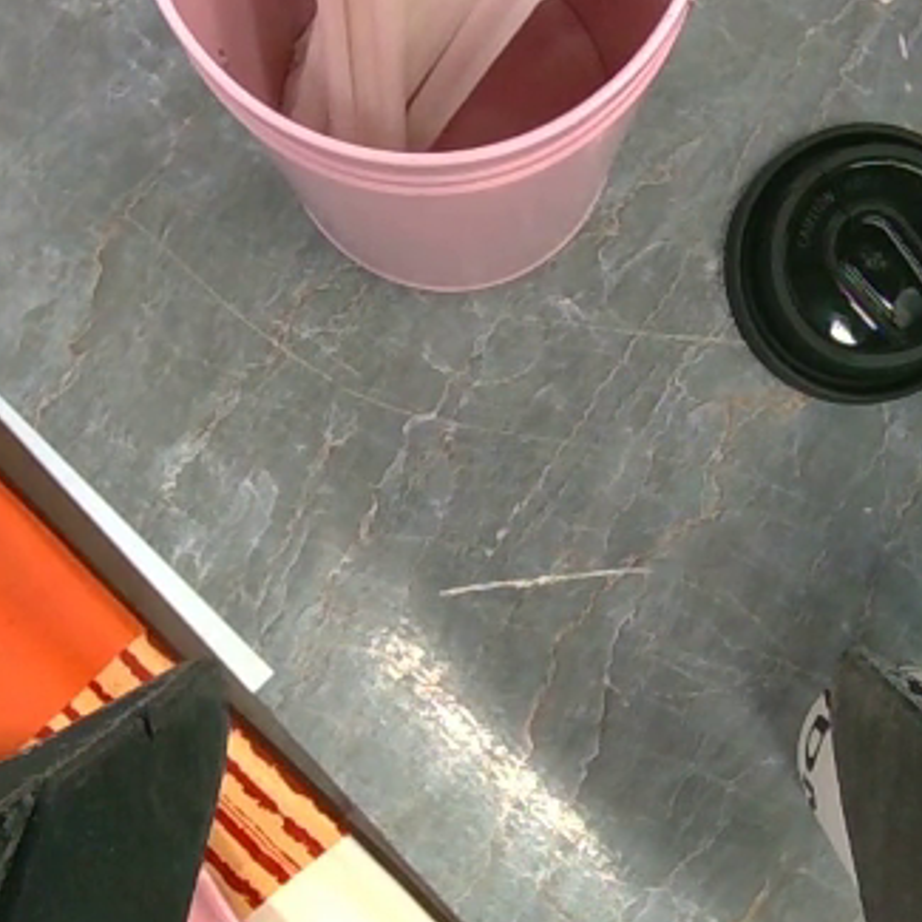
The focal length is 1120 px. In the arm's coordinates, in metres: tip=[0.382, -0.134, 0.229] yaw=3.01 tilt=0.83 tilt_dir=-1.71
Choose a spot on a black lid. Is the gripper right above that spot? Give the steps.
Black lid: at (866, 236)
Going straight down, the gripper lands at: (528, 562)
Error right in the picture ≈ 0.106 m
Error up in the picture ≈ 0.103 m
Picture right, in the arm's axes = (cos(yaw), sin(yaw)) = (cos(3.01), sin(3.01)) = (-0.991, 0.131)
Picture up, in the arm's axes = (-sin(yaw), cos(yaw)) = (-0.131, -0.991)
Move = error right × picture right + error up × picture up = 0.106 × (-0.991, 0.131) + 0.103 × (-0.131, -0.991) = (-0.119, -0.088) m
Target = tip + move = (0.382, -0.134) + (-0.119, -0.088) = (0.263, -0.222) m
Length of the move = √((-0.119)² + (-0.088)²) = 0.148 m
Lined up (within 0.02 m)? 0.148 ≥ 0.02, so no
